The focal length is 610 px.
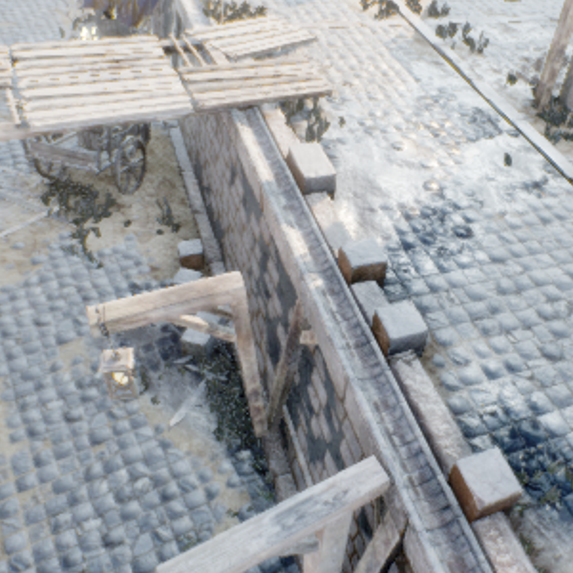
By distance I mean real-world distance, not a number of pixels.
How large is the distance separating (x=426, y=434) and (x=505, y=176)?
460cm

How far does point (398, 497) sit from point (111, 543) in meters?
4.58

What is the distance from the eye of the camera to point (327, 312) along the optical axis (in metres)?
6.28

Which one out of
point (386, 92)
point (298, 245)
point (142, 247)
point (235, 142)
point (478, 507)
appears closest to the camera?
point (478, 507)

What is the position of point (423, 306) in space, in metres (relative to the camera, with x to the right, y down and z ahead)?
(1.50, 0.21, 6.44)

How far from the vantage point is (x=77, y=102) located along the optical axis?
8.65 meters

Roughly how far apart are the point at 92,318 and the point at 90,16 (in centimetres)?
1535

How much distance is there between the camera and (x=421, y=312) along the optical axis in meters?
6.37

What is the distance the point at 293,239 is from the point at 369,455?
2.67 m

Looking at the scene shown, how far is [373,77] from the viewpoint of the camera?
33.6 feet

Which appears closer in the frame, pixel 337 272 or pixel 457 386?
pixel 457 386

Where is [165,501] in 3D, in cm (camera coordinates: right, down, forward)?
(-148, 278, 847)

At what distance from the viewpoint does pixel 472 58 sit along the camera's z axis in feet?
36.1

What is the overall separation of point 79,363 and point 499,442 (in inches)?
272

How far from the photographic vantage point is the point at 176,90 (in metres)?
9.00

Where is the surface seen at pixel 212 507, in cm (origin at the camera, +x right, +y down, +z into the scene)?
(-87, 287, 839)

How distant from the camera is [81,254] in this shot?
465 inches

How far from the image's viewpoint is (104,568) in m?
7.90

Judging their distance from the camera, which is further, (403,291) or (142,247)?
(142,247)

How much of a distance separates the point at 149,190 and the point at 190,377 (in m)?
4.97

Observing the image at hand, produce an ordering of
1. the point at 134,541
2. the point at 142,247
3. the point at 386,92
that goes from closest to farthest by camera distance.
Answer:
the point at 134,541
the point at 386,92
the point at 142,247

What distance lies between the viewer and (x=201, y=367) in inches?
384

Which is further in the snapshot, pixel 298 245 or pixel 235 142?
pixel 235 142
